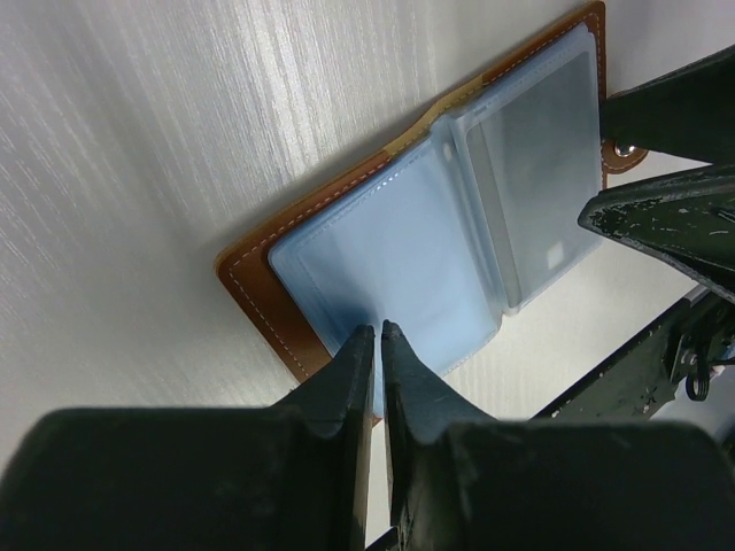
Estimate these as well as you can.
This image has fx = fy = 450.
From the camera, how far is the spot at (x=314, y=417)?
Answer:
~0.075 m
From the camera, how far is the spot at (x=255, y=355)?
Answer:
~0.140 m
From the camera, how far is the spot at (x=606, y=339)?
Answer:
~0.284 m
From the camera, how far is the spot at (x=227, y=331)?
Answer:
~0.131 m
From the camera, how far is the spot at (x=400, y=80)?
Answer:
~0.127 m
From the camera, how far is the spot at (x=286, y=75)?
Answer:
~0.110 m
